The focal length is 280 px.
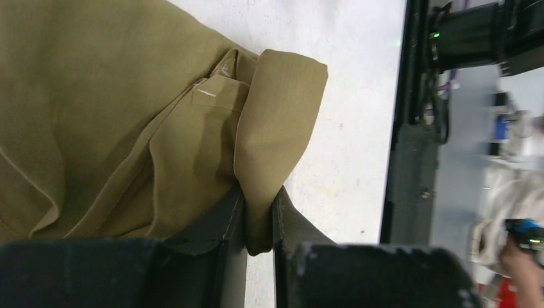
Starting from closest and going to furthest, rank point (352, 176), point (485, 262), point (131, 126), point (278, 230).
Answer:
point (278, 230) → point (131, 126) → point (352, 176) → point (485, 262)

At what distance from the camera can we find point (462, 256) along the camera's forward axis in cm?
57.1

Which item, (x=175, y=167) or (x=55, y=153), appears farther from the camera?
(x=175, y=167)

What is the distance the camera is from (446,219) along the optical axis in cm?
45.1

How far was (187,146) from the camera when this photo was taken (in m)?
0.115

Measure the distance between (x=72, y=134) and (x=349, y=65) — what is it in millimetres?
191

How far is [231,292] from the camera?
82 millimetres

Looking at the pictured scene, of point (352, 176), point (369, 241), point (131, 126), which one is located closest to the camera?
point (131, 126)

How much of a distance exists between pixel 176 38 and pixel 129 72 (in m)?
0.024

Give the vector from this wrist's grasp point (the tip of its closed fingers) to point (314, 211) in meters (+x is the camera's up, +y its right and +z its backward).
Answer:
(-0.022, 0.037, -0.054)

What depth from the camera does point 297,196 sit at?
0.618 feet

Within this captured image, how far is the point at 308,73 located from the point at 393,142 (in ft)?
0.737

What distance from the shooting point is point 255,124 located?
0.109 meters

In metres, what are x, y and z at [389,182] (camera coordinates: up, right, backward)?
(-0.027, 0.127, -0.296)

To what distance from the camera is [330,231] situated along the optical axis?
0.220 metres

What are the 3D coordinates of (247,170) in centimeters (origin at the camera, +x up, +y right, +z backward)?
(-0.5, -0.9, -11.0)

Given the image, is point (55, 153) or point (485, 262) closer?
point (55, 153)

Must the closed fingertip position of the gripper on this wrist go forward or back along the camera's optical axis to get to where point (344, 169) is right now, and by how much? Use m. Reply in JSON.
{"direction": "forward", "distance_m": 0.077}

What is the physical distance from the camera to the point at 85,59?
92mm

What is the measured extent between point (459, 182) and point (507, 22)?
1.031ft

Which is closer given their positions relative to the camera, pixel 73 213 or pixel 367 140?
pixel 73 213

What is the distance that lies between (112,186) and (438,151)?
412 millimetres

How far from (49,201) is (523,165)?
1.178 meters

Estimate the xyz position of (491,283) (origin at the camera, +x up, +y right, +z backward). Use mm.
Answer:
(-408, 714, -887)

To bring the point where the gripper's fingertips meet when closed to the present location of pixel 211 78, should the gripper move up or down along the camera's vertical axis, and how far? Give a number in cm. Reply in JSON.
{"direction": "up", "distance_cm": 5.2}

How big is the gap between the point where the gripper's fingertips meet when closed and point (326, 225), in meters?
0.089

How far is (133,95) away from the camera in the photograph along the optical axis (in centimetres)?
10.3
